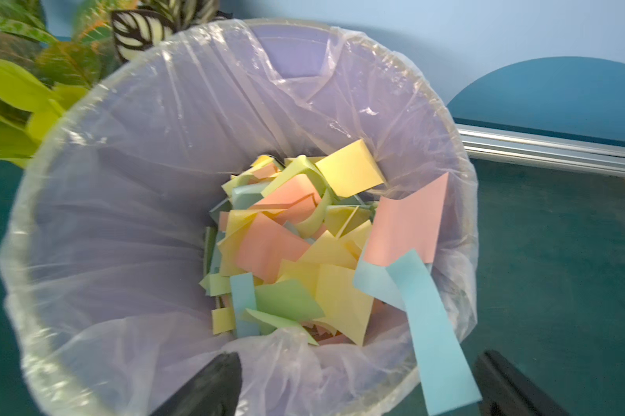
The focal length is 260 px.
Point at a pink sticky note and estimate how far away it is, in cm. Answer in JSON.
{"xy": [270, 243], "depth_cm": 25.3}
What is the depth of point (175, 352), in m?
0.15
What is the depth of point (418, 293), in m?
0.12
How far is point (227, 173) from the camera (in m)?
0.28
